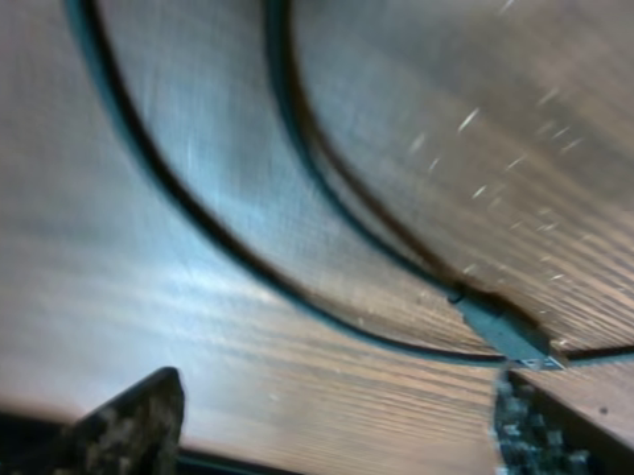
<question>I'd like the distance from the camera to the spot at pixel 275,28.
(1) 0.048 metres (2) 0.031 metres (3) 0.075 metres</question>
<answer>(3) 0.075 metres</answer>
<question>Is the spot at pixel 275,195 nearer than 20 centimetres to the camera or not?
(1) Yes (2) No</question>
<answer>(1) Yes</answer>
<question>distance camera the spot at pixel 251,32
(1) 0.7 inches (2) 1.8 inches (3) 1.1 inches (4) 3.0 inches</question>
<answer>(4) 3.0 inches</answer>
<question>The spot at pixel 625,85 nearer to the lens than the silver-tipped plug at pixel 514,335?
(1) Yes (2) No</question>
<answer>(1) Yes</answer>
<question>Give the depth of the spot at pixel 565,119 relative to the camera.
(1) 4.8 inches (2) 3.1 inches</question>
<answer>(2) 3.1 inches</answer>
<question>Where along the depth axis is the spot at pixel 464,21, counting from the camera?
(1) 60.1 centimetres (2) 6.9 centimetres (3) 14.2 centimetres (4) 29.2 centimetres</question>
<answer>(2) 6.9 centimetres</answer>
